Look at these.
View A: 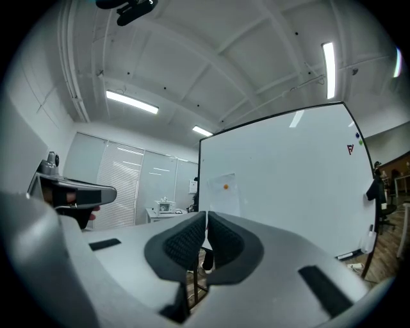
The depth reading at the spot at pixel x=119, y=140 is 2.45 m.
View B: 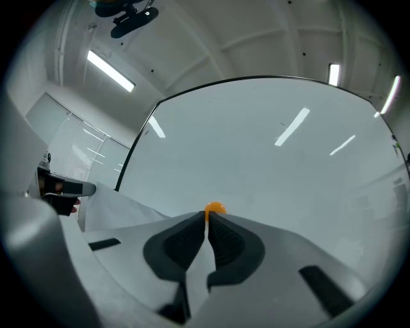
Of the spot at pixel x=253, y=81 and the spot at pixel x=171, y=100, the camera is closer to the spot at pixel x=253, y=81.
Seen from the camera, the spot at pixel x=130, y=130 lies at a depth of 2.45 m.
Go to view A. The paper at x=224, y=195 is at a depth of 0.62 m.
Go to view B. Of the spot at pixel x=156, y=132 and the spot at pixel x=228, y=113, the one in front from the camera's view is the spot at pixel x=228, y=113.
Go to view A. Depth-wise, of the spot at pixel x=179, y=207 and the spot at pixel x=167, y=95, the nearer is the spot at pixel x=167, y=95.
